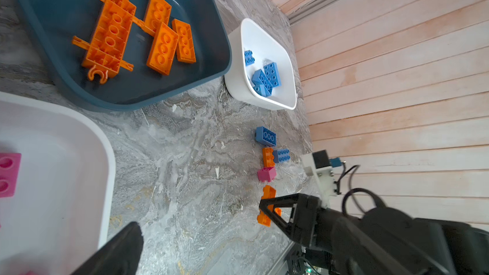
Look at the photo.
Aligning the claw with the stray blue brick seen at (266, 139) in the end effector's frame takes 7.8 cm to the right and 16.6 cm down.
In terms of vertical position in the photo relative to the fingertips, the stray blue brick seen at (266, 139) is further up.
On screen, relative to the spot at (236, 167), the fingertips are lower.
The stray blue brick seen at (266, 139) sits 38.7 cm from the gripper's fingertips.
